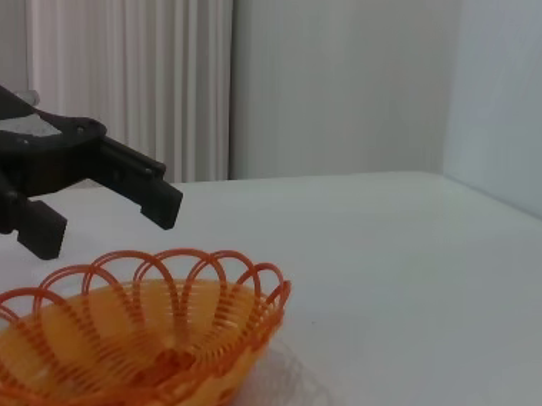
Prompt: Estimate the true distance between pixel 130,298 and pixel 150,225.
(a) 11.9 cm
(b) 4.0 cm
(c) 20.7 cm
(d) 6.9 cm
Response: (c)

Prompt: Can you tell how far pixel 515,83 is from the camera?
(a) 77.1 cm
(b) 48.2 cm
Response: (a)

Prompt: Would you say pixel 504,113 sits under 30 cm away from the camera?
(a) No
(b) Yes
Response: (a)

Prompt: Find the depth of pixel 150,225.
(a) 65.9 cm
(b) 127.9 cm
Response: (a)

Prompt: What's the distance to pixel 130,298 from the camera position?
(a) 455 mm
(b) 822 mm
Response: (a)

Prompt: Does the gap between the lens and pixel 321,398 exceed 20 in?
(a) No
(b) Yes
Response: (a)

